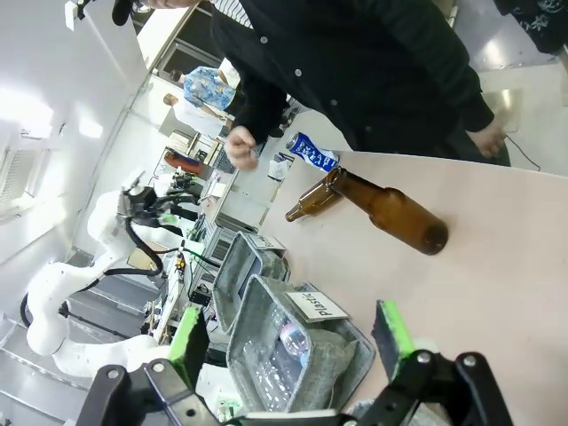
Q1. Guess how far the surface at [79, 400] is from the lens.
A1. 2.71 metres

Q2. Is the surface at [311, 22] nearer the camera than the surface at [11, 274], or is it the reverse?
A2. the surface at [311, 22]

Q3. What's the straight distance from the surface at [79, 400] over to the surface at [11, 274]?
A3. 1.65 metres

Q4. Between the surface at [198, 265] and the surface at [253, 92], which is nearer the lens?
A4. the surface at [253, 92]

